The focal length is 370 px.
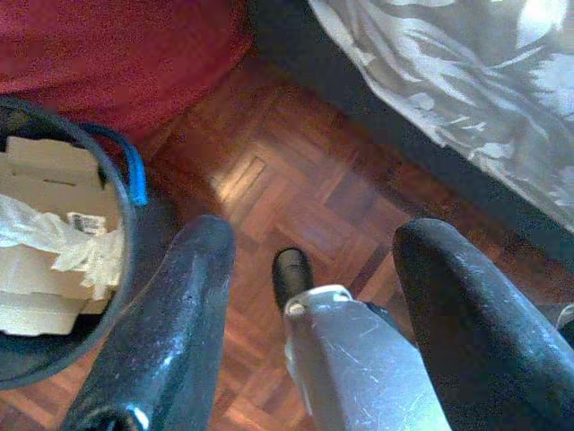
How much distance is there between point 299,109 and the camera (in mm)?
636

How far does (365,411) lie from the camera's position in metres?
0.14

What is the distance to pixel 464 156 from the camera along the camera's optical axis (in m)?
0.47

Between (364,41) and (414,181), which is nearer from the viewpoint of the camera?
(364,41)

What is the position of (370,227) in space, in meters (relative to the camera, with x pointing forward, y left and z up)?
(0.644, -0.145, -0.020)

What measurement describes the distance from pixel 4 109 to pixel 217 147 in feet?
1.03

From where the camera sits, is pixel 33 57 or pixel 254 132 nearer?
pixel 33 57

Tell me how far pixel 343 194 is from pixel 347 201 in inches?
0.59

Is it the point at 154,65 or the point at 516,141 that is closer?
the point at 516,141

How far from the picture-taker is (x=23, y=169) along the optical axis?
0.45 m

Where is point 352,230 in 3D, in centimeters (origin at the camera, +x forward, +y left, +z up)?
(64.5, -11.2, -2.4)

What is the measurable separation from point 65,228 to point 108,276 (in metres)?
0.10

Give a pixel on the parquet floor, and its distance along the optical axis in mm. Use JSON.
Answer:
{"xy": [296, 189], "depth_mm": 643}

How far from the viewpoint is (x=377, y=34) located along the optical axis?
1.160 ft

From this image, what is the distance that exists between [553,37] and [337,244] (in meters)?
0.44

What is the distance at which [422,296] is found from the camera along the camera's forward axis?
0.09 meters

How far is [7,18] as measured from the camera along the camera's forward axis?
1.024 ft

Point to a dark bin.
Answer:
(100,306)

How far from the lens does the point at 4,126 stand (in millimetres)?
408
